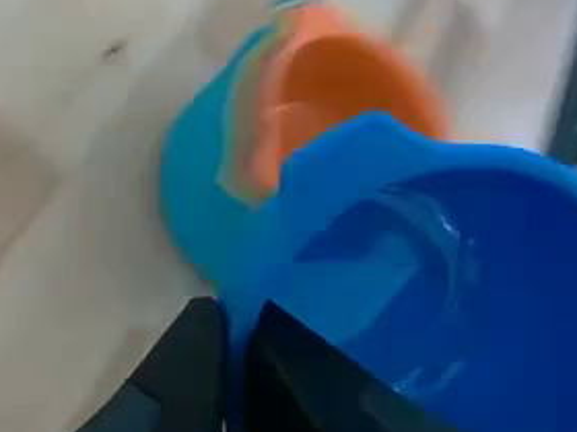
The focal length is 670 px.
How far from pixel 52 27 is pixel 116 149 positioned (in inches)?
1.84

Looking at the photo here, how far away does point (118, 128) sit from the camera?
0.726 feet

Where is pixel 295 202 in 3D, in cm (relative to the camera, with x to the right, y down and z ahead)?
(0.1, -0.2, 10.2)

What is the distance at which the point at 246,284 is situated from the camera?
0.318 ft

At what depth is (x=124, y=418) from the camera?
0.064 meters

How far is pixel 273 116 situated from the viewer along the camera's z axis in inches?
7.09

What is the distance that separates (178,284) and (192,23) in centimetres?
10.2

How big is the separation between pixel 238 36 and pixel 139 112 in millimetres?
61

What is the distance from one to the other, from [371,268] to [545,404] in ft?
0.123

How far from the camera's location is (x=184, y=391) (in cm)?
7.1

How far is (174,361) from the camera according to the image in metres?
0.079

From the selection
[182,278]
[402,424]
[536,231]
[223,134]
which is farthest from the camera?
[182,278]

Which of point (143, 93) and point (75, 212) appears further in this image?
point (143, 93)

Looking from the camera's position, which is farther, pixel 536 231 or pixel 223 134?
pixel 223 134

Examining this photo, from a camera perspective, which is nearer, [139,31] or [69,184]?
[69,184]

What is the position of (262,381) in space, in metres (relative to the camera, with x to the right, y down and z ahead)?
(-0.004, 0.021, 0.085)

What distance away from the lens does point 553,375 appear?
129mm

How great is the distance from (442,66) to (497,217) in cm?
23.1

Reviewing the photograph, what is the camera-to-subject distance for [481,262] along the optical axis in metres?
0.136

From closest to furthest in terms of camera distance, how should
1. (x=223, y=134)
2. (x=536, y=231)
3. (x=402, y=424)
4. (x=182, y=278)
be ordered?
(x=402, y=424), (x=536, y=231), (x=223, y=134), (x=182, y=278)

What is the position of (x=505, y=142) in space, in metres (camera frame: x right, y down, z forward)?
(0.107, -0.037, 0.362)

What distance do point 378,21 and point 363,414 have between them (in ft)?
0.915

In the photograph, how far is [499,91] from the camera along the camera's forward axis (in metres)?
0.370
